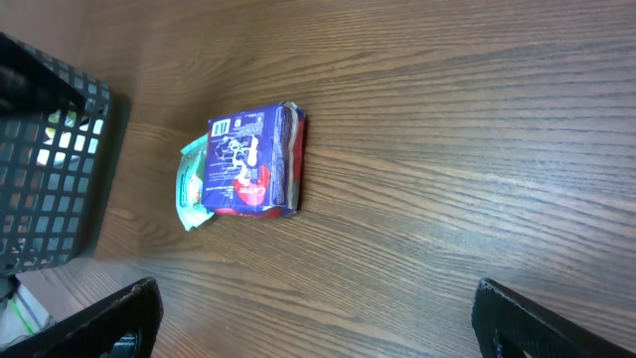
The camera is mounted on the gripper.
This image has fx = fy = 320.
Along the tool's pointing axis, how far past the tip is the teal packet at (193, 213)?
316 millimetres.
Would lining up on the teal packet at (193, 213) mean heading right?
No.
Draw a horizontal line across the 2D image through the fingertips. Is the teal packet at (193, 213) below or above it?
Above.
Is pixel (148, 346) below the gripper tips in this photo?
Yes.
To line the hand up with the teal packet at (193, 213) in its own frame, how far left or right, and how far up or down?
173 millimetres left, 161 millimetres down.
